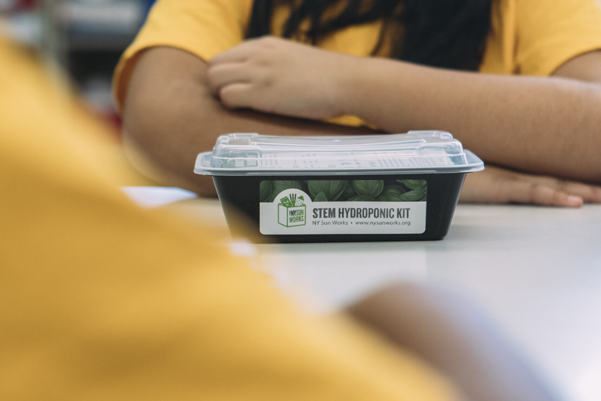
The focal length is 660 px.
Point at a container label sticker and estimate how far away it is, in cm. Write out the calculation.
Location: (342, 206)
Edge pixels: (259, 207), (425, 205)
Span in the image = sqrt((425 - 259)^2 + (207 - 205)^2) = 166 px
True span: about 12.6 cm
Distance = focal length * true span / span in the image = 660 * 12.6 / 166 = 50.1 cm
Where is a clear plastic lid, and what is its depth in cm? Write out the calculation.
Location: (336, 155)
Edge pixels: (196, 157), (475, 155)
Span in the image = sqrt((475 - 196)^2 + (157 - 155)^2) = 279 px
True span: about 21.4 cm
Distance = focal length * true span / span in the image = 660 * 21.4 / 279 = 50.6 cm
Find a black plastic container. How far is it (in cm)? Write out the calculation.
Location: (339, 186)
Edge pixels: (197, 172), (483, 167)
Span in the image = sqrt((483 - 197)^2 + (172 - 167)^2) = 286 px
True span: about 21.8 cm
Distance = focal length * true span / span in the image = 660 * 21.8 / 286 = 50.3 cm
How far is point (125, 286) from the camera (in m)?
0.238
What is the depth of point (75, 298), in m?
0.234
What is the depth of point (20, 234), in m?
0.231
